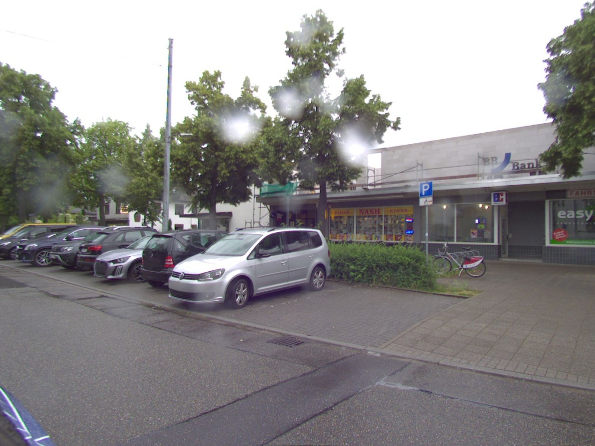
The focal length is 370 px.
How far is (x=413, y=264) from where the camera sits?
10214 mm

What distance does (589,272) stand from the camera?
43.5 ft

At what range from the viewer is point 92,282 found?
11.6m

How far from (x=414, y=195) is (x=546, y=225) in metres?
6.45

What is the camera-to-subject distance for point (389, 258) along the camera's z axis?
33.9ft

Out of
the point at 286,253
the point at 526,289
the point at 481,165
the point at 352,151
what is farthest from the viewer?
the point at 481,165

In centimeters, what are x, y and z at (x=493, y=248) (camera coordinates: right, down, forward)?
(974, 124, 1821)

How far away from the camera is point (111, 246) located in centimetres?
1111

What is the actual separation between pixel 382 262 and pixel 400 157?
12.4 m

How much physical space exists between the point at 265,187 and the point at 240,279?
2016cm

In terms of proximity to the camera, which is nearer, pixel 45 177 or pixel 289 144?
pixel 289 144

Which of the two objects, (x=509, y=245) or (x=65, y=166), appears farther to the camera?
(x=65, y=166)

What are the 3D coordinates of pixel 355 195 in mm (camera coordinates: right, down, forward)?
(3477, -1595, 21997)

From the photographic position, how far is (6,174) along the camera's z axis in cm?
2654

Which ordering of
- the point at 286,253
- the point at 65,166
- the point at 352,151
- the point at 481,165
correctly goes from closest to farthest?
the point at 286,253 → the point at 352,151 → the point at 481,165 → the point at 65,166

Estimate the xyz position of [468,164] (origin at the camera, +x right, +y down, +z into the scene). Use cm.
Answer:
(877, -292, 1882)

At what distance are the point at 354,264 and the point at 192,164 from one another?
1259cm

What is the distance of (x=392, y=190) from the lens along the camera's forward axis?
20369mm

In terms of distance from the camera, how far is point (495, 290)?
9396 mm

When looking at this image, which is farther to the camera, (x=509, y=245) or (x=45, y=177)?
(x=45, y=177)

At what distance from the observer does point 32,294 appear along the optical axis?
942 cm

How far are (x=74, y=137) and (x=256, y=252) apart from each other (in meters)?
26.4

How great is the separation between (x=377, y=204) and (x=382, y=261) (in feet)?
41.5
